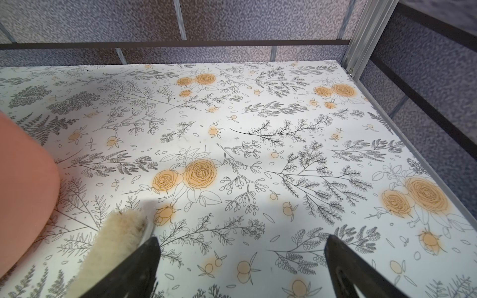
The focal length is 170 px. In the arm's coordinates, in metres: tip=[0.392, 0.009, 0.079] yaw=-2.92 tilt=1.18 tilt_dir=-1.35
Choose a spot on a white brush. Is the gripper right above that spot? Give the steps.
White brush: at (126, 230)
Spot straight below the gripper: (242, 266)
Gap right in the image ≈ -0.095 m
Gap up in the image ≈ 0.018 m
Image right, in the arm's axes = (cos(yaw), sin(yaw)) = (cos(-2.92), sin(-2.92)) = (-0.976, -0.220)
Image up, in the arm's axes = (-sin(yaw), cos(yaw)) = (0.220, -0.976)
Move = gap right · image right + gap up · image up = -0.095 · (-0.976, -0.220) + 0.018 · (0.220, -0.976) = (0.097, 0.003) m
Target = tip + move = (0.392, 0.009) + (0.097, 0.003) = (0.489, 0.012) m
Distance to move = √(0.097² + 0.003²) = 0.097 m
Lined up (within 0.02 m)? 0.097 ≥ 0.02, so no
